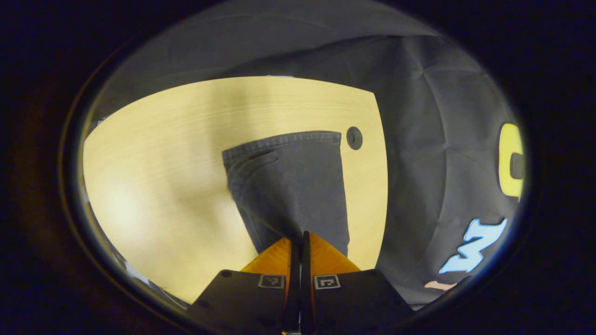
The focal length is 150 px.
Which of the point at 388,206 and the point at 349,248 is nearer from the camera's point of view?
the point at 349,248

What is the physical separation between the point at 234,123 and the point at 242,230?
217 millimetres

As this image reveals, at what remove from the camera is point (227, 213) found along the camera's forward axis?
0.230 metres

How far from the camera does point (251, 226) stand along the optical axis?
0.799 ft

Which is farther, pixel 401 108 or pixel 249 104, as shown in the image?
pixel 401 108

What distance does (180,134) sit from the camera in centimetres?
17.9

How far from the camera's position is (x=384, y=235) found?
2.081 ft

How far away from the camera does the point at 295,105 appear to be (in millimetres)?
278

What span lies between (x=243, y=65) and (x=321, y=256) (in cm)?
94.9

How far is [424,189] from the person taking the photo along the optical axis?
1.448ft

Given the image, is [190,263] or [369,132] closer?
[190,263]

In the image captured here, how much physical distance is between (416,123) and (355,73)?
17.19 inches

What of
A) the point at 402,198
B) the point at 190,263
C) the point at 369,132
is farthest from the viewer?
the point at 402,198

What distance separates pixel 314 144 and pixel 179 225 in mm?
312

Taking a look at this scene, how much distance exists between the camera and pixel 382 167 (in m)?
0.453

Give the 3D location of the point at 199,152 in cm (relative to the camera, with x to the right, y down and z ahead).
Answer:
(-15.7, -3.3, 19.9)

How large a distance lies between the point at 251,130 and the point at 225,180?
4.15 inches

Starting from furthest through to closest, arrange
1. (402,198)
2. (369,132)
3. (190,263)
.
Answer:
(402,198) > (369,132) > (190,263)

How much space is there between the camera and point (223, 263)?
8.82 inches

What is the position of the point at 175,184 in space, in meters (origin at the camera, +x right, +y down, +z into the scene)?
(-0.199, 0.026, 0.180)

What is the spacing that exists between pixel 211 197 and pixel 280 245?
16.4 centimetres

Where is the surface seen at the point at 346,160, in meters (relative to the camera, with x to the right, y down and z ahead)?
(0.121, -0.030, 0.357)

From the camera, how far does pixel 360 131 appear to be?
0.381 m
